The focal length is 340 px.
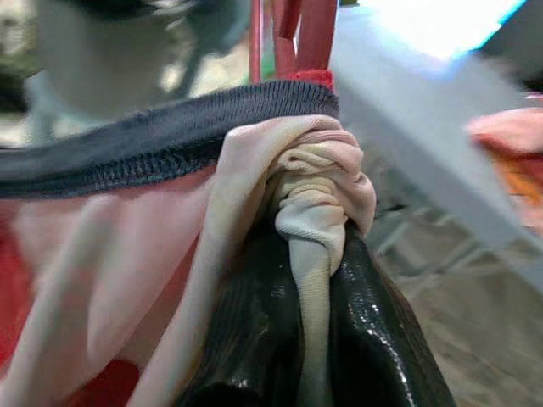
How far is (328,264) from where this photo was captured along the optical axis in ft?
0.208

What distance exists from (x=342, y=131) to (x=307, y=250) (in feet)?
0.094

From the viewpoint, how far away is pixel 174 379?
72 mm

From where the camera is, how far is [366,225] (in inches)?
3.19

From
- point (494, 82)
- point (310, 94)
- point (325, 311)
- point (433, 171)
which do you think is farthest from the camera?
point (494, 82)

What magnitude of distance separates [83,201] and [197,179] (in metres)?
0.040

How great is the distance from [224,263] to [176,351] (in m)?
0.021

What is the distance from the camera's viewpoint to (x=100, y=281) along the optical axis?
0.095m

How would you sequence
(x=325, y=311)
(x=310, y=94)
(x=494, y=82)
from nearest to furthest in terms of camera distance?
(x=325, y=311) → (x=310, y=94) → (x=494, y=82)

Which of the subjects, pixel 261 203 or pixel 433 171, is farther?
pixel 433 171

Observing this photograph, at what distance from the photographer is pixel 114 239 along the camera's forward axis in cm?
9.5

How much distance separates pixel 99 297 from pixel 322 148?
0.073 m

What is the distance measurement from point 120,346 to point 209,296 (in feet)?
0.148

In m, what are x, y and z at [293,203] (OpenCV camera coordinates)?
(0.004, 0.001, 0.069)

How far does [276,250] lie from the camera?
0.066 metres

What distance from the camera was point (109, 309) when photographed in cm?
9.5

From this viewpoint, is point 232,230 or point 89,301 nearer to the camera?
point 232,230

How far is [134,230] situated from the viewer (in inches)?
3.69

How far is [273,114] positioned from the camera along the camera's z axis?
0.273ft

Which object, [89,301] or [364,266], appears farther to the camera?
[89,301]

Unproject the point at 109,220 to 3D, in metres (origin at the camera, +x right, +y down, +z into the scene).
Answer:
(-0.046, 0.006, 0.096)

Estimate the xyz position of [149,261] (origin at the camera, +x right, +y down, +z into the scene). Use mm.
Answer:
(-33, 17, 92)

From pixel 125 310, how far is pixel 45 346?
0.024 m
